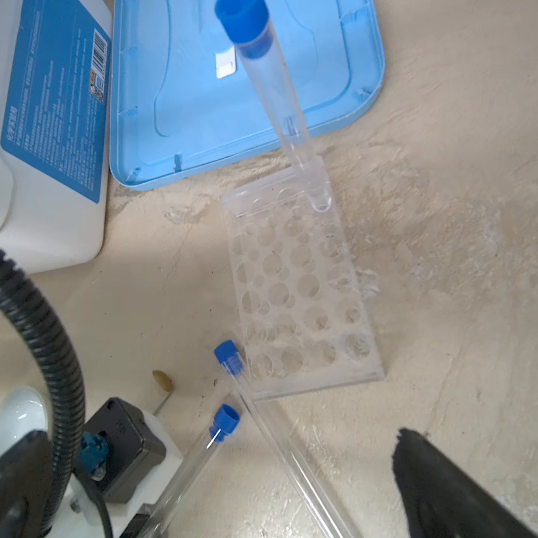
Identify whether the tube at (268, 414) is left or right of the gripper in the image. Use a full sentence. Relative to my fingers, the tube at (268, 414) is on my right.
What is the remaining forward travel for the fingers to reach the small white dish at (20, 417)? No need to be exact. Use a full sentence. Projected onto the approach axis, the distance from the fingertips to the small white dish comes to 162 millimetres.
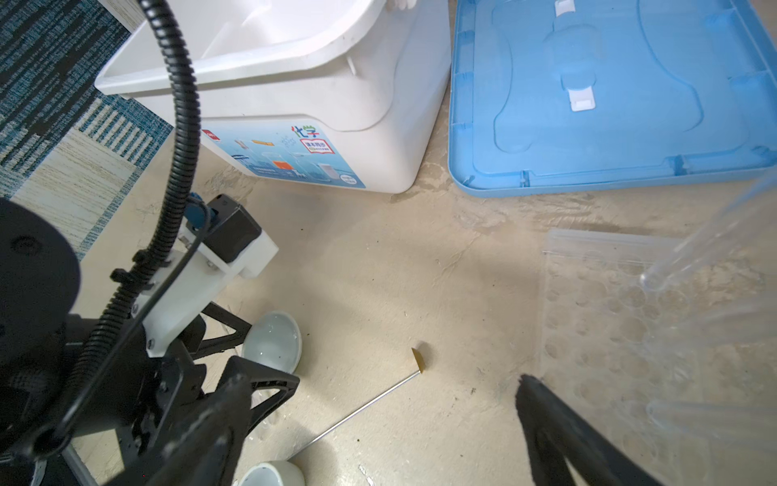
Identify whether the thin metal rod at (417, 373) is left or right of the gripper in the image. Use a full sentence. Relative to my fingers, the thin metal rod at (417, 373) is on my right.
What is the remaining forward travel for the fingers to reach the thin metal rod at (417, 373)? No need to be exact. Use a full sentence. Projected onto the approach axis, the distance from the fingertips to the thin metal rod at (417, 373) comes to 91 millimetres.
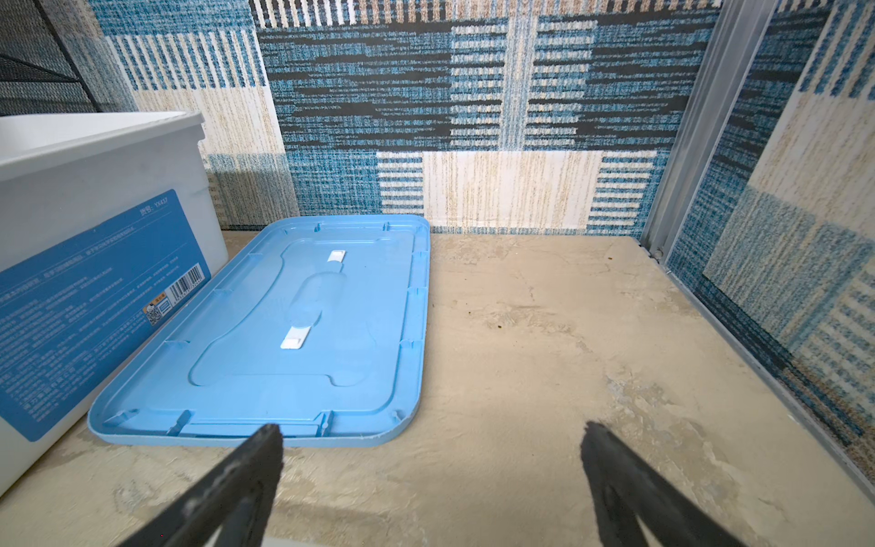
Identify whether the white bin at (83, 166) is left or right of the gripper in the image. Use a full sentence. Relative to my fingers, the white bin is on my left.
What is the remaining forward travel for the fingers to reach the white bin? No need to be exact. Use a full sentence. Projected onto the approach axis, the distance from the fingertips to the white bin comes to 167 millimetres.
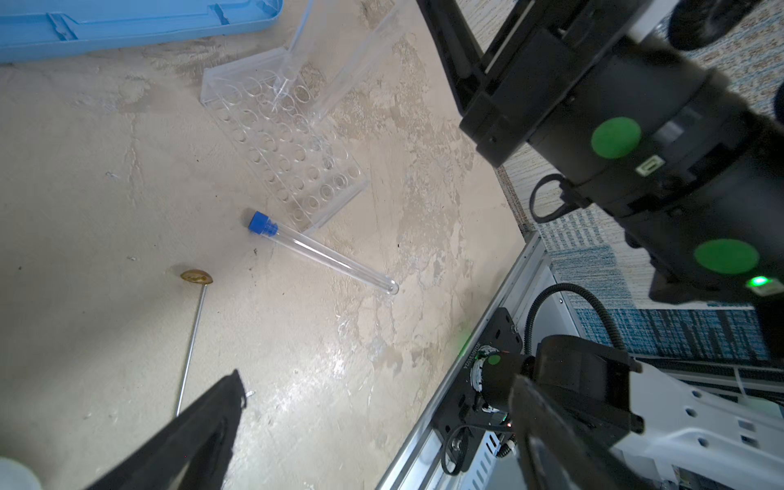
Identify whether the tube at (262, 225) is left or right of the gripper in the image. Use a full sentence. Relative to my fingers, the tube at (262, 225) is on my left.
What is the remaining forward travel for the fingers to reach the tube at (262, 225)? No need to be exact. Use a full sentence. Projected onto the approach axis, the distance from the fingertips to the tube at (262, 225) comes to 143 millimetres.
